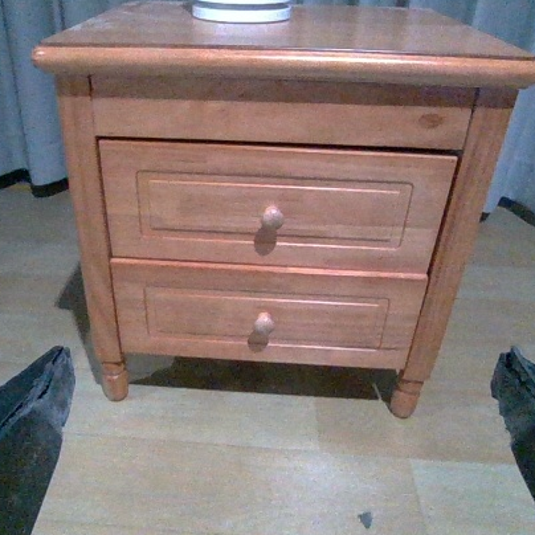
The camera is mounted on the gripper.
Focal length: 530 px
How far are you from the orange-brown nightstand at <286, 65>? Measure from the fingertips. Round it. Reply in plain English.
Distance is 42 cm.

